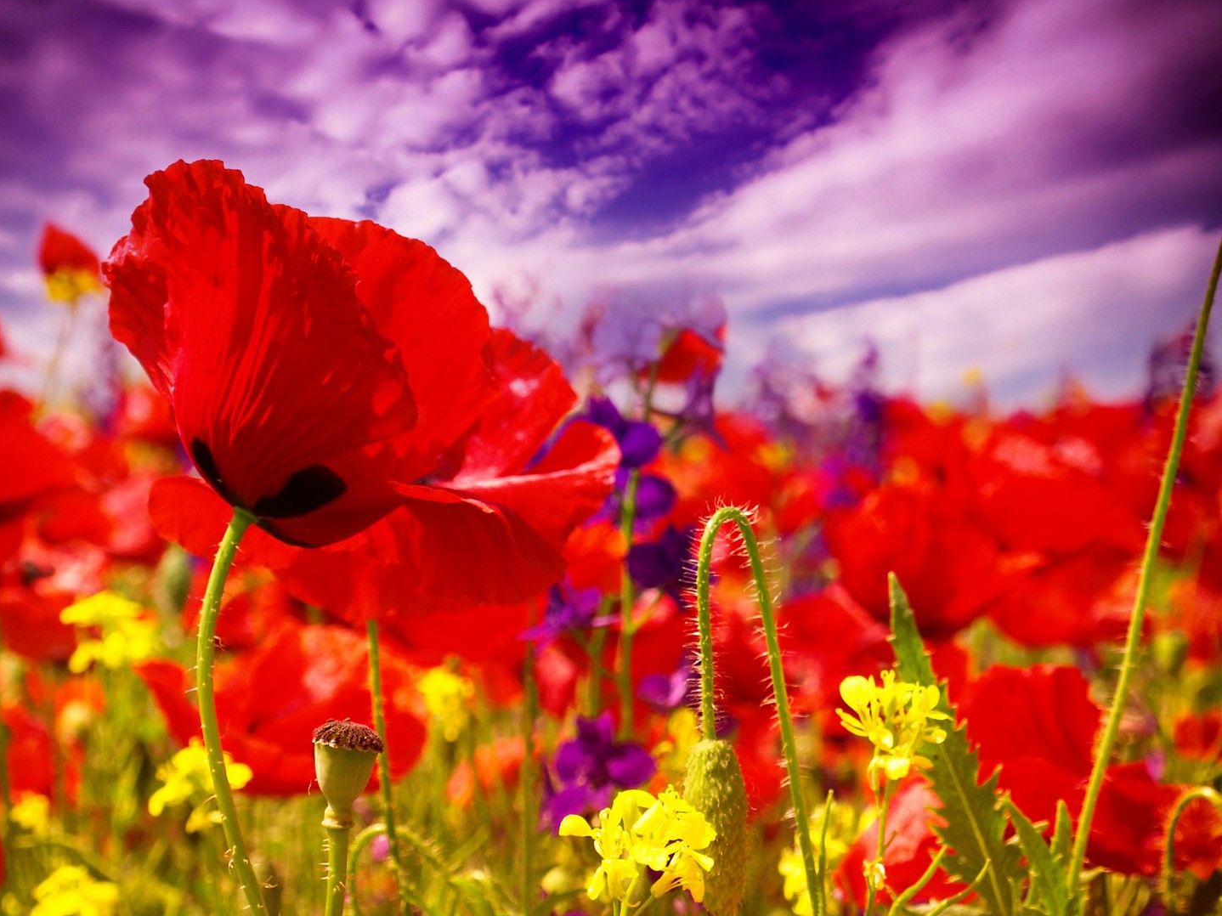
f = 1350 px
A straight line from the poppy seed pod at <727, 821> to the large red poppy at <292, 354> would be 79 millimeters long.
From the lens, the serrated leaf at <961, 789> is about 198 millimeters away.
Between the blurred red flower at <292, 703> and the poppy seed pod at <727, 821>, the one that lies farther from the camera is the blurred red flower.
